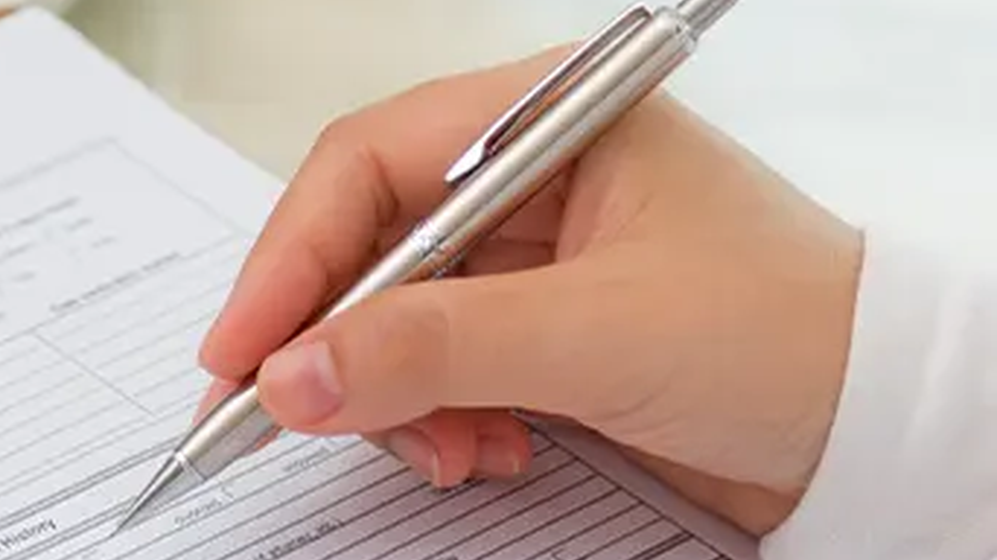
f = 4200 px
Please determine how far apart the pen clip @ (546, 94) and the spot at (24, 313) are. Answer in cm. Around 9.5 cm
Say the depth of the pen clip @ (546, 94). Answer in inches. Around 26.1 in
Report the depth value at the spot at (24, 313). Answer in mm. Around 694 mm
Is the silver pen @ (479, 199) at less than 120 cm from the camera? Yes
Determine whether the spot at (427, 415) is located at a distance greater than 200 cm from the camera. No
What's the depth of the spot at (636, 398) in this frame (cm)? Around 64.9 cm
